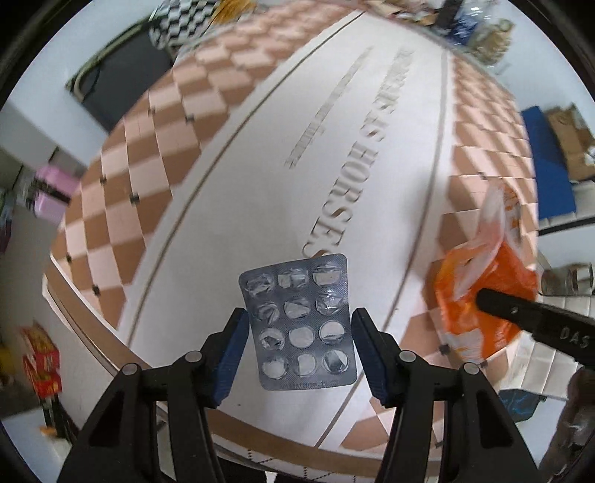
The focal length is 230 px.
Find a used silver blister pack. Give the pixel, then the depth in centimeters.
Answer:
(301,323), 11.2 centimeters

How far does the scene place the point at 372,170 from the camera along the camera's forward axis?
0.251 m

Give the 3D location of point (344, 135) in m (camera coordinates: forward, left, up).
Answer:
(0.260, -0.059, 0.149)

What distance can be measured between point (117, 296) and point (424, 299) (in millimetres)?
364

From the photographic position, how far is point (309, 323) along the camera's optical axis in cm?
11.2

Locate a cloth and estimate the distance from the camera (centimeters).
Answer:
(260, 149), 25.2 centimeters

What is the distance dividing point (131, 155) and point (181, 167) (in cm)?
10.9

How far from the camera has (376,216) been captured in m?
0.240

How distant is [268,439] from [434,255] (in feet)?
0.939

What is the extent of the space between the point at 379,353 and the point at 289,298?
51 millimetres

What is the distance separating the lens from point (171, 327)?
210 millimetres

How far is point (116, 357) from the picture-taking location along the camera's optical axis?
0.655 ft

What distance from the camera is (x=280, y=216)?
0.776 feet

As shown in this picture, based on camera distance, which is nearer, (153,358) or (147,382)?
(147,382)

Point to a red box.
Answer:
[41, 357]

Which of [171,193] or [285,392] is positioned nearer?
[285,392]

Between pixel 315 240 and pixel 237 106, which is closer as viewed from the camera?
pixel 315 240

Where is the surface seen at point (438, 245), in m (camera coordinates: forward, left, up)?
(0.235, -0.167, 0.009)

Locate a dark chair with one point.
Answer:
(123, 78)

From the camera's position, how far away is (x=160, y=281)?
219 millimetres

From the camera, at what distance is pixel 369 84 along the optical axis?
28.6cm
